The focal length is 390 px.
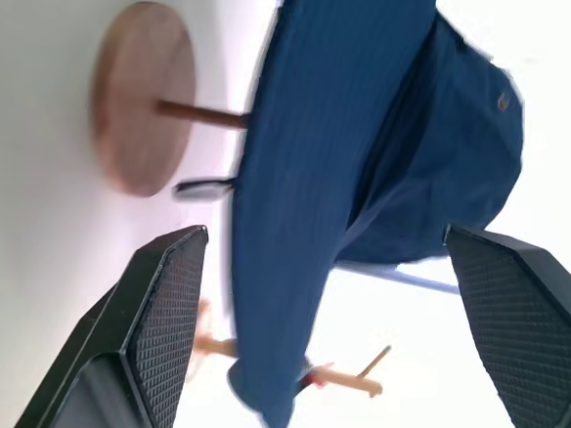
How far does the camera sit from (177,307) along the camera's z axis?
0.08 meters

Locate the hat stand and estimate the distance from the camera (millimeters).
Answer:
[143, 100], 255 millimeters

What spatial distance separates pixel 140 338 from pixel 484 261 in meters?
0.07

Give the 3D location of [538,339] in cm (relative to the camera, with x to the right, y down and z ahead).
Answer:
(4.5, 2.2, 6.9)

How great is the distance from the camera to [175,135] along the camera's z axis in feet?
1.01

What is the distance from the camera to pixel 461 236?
0.328 feet

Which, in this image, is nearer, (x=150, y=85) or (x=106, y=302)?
(x=106, y=302)

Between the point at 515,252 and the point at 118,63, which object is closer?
the point at 515,252

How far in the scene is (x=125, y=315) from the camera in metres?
0.06

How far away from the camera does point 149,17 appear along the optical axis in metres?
0.25

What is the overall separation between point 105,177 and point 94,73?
0.214ft

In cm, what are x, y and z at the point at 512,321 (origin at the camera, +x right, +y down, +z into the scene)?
(4.4, 2.1, 7.6)

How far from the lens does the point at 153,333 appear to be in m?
0.07

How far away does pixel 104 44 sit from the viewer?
0.22 m

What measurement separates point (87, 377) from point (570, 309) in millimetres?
76

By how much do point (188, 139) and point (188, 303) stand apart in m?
0.27

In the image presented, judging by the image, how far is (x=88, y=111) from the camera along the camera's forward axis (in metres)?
0.22
